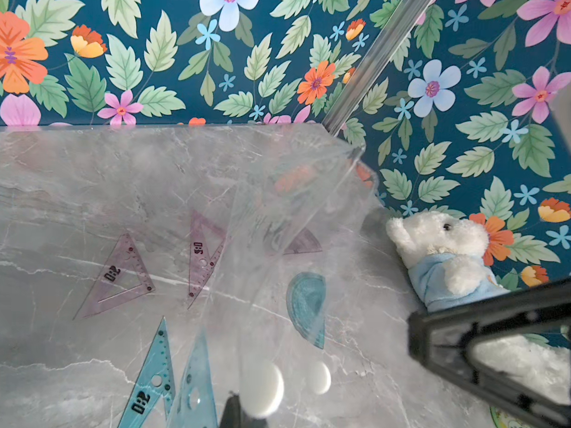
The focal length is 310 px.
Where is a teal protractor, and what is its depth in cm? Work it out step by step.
Location: (310, 302)
Endpoints: (305, 339), (306, 272)
Apparent span = √((306 - 305)² + (339 - 272)²) = 67 px
Actual span ≈ 8.8 cm
Distance = focal length · actual span / apparent span = 310 · 8.8 / 67 = 40.7 cm
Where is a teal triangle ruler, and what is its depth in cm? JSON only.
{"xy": [140, 404], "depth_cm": 27.6}
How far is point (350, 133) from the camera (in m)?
0.710
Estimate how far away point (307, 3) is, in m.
0.469
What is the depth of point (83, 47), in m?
0.372
